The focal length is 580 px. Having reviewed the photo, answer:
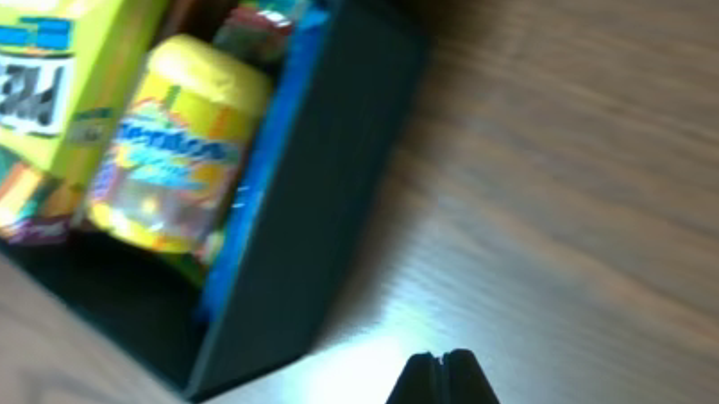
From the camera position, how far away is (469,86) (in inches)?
10.61

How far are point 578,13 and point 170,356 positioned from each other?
237 millimetres

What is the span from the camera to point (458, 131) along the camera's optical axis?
0.272m

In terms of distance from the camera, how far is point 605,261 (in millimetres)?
239

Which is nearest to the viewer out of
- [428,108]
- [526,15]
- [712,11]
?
[712,11]

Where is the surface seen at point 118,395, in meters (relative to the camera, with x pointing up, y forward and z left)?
(-0.120, 0.383, 0.147)

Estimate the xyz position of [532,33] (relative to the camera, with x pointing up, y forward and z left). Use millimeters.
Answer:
(77, 255, -79)

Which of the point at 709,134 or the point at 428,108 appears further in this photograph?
the point at 428,108

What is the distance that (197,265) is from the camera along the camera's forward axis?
13.18 inches

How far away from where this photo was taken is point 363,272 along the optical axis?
0.976ft

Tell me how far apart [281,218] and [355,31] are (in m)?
0.082

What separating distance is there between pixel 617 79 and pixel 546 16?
44 mm

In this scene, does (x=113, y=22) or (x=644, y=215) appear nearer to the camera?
(x=644, y=215)

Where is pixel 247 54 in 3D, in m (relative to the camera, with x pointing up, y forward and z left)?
(0.076, 0.305, 0.056)

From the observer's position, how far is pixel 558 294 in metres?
0.249

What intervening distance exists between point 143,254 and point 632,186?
10.63 inches

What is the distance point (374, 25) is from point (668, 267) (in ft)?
0.514

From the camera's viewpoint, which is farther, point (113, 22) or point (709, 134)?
point (113, 22)

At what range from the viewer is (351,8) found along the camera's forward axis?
0.718ft

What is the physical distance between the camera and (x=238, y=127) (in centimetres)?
26.9

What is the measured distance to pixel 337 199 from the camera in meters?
0.272

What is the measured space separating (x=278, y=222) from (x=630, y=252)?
148 millimetres

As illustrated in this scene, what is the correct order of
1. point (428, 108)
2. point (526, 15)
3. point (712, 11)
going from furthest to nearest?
point (428, 108), point (526, 15), point (712, 11)
